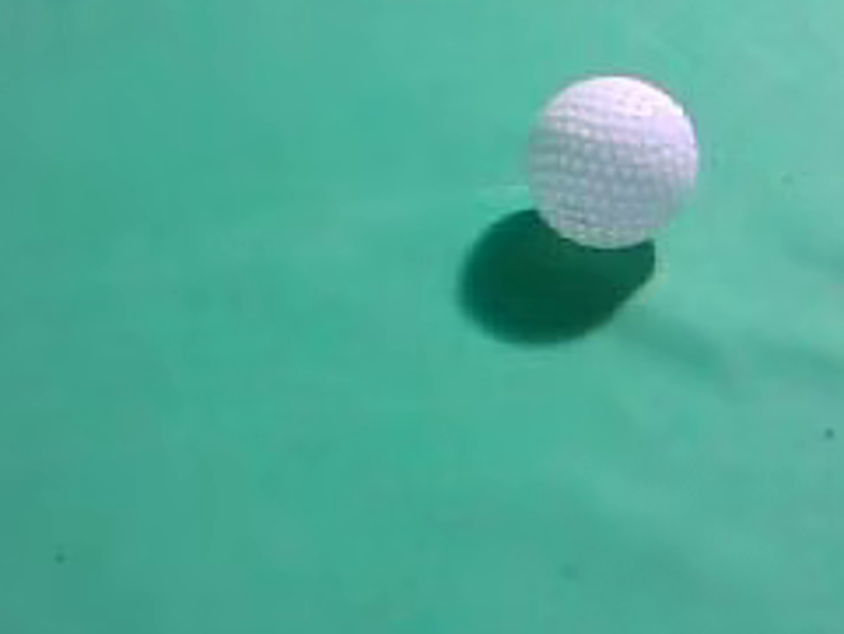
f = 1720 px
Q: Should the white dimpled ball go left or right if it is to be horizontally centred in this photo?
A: left
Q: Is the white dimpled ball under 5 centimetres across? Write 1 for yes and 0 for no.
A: 1
